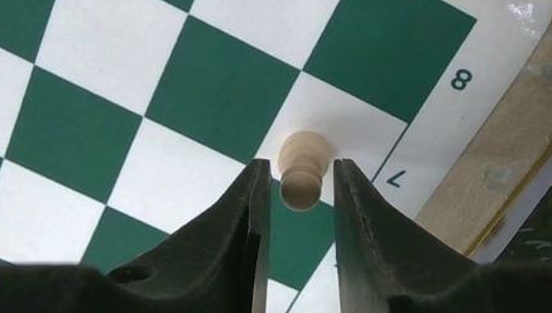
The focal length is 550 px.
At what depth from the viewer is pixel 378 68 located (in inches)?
6.29

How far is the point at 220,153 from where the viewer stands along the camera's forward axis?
17.8cm

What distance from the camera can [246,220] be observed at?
10.4 centimetres

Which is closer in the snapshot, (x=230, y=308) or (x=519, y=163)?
(x=230, y=308)

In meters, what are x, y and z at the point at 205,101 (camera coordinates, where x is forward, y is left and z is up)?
(0.170, 0.022, 0.017)

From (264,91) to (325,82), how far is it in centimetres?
1.9

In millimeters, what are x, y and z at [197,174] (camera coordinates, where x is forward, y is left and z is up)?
(182, 25, -6)

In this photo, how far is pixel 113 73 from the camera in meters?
0.170

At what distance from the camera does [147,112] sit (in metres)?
0.174

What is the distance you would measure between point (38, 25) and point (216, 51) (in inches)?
2.14

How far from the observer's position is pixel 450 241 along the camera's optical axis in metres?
0.186

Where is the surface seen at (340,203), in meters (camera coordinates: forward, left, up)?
(0.128, -0.015, -0.011)

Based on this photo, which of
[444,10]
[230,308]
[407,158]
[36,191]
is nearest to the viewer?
[230,308]

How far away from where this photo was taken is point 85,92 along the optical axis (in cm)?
17.4

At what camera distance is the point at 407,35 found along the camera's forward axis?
6.08 inches

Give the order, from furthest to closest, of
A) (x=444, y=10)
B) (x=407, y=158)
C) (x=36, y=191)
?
1. (x=36, y=191)
2. (x=407, y=158)
3. (x=444, y=10)

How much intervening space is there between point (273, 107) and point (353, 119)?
2.5 cm

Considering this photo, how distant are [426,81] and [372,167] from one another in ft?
0.107

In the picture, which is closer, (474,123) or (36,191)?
(474,123)

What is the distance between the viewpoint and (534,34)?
0.491 ft

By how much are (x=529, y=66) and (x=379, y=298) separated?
12.0 centimetres

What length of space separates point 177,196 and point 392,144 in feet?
0.239

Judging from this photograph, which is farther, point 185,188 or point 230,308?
point 185,188
